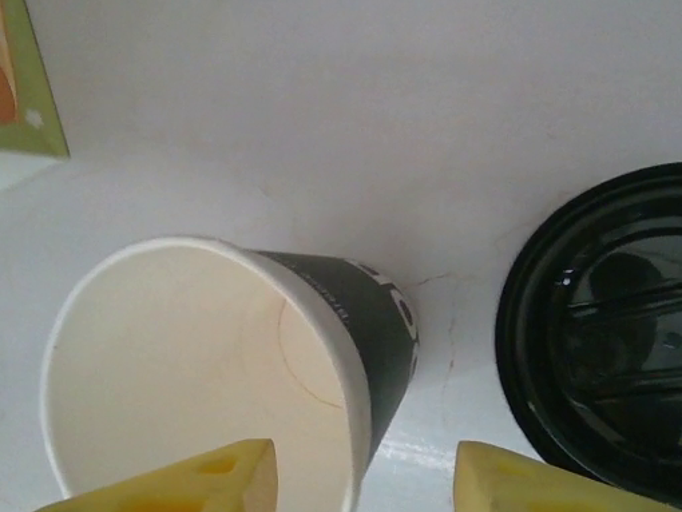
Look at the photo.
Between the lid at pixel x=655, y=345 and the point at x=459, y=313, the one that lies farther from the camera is the point at x=459, y=313.
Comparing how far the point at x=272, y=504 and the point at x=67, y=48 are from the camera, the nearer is the point at x=272, y=504.
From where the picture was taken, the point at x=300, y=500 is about 0.145 meters away.
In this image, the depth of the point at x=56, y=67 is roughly 0.272 meters.
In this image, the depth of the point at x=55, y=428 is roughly 0.136 meters.
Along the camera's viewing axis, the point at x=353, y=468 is 0.104 meters out.
